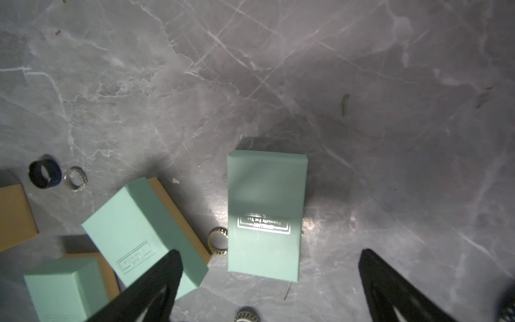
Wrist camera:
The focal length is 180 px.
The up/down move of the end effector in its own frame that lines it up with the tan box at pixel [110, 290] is 82 mm down.
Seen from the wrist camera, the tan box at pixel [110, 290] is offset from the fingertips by 138 mm left.
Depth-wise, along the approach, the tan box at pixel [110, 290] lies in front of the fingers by 31 mm.
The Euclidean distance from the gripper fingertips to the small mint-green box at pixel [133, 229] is 93 mm.
